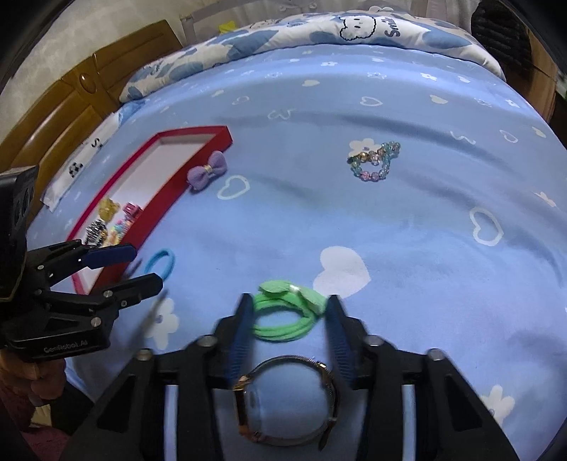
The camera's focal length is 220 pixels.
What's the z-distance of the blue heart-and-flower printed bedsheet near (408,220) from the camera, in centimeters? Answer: 15 centimeters
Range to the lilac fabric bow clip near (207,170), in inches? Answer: 9 inches
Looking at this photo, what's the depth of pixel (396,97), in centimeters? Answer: 27 centimeters
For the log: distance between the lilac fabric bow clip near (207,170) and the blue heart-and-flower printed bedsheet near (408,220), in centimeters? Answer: 21 centimeters
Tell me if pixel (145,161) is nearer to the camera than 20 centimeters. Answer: No
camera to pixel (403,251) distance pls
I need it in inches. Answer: 5 inches
